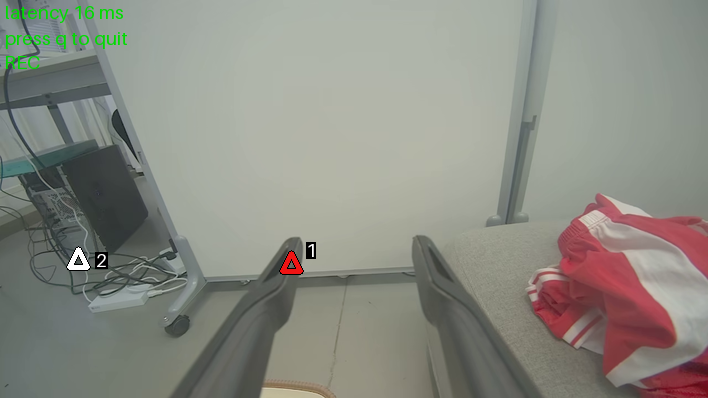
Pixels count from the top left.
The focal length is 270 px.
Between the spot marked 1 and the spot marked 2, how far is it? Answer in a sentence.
Between the spot marked 2 and the spot marked 1, the distance is 165.9 cm.
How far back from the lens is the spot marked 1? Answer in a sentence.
The camera sees the spot marked 1 at a depth of 9.4 cm.
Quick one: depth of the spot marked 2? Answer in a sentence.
The spot marked 2 sits 119.5 cm from the camera.
